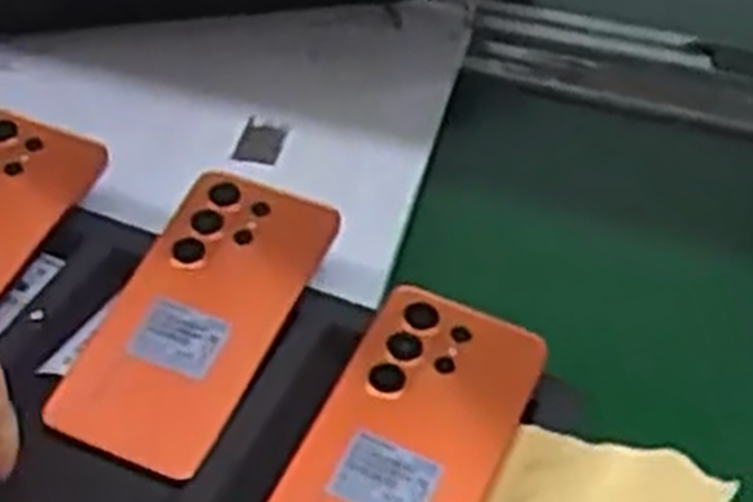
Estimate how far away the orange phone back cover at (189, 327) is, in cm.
57.0
